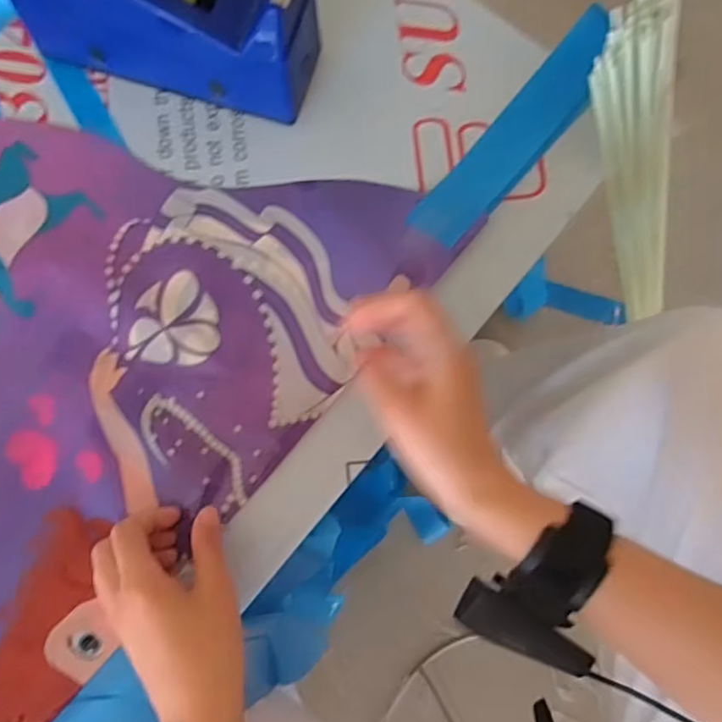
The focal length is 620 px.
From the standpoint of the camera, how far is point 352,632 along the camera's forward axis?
85.6 cm

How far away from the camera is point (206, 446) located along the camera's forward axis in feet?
1.39

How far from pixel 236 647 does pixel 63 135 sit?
386mm

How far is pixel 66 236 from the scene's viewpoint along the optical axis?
0.45 m

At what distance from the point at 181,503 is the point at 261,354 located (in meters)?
0.12

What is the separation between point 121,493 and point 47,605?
0.09m

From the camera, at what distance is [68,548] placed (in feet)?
1.31

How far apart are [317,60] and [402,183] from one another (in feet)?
0.38

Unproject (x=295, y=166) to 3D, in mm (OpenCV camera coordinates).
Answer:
(-50, -144, 474)

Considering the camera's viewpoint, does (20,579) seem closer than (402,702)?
Yes

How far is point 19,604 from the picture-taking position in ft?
1.28

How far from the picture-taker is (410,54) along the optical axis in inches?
19.29

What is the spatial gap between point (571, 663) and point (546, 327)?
609mm

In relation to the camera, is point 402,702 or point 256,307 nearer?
point 256,307

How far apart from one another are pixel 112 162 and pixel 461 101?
0.876ft

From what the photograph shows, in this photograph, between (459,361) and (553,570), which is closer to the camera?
(553,570)

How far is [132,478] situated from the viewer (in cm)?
41.4

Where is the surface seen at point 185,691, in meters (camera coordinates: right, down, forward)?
(-0.095, 0.179, 0.320)

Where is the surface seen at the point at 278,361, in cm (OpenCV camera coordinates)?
(-5.9, 0.1, 43.5)

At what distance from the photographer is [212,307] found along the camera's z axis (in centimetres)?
44.3

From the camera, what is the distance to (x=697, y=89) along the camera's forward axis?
38.23 inches

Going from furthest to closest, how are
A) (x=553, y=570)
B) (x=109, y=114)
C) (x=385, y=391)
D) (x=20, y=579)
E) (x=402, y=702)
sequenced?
(x=402, y=702), (x=109, y=114), (x=20, y=579), (x=385, y=391), (x=553, y=570)

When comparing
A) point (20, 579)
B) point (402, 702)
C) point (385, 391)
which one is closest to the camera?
point (385, 391)
